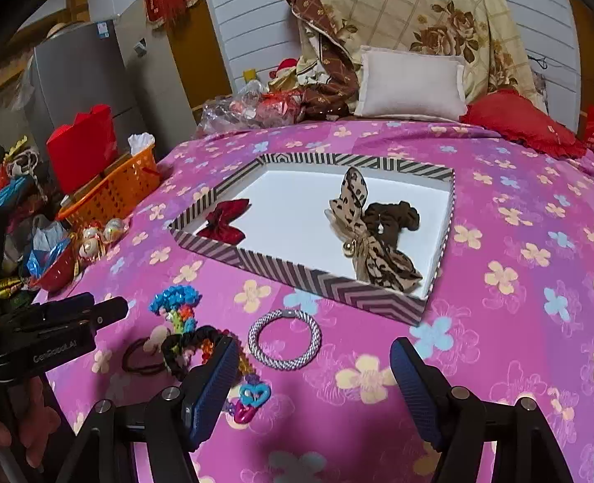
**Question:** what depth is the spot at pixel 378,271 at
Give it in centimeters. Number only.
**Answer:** 20.3

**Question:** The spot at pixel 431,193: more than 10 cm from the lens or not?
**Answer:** yep

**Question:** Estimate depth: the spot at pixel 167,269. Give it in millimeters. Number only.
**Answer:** 315

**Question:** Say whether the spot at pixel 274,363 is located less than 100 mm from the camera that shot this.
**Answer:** nope

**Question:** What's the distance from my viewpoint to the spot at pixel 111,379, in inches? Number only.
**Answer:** 7.5

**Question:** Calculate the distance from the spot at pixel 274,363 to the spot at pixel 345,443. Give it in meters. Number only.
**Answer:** 0.079

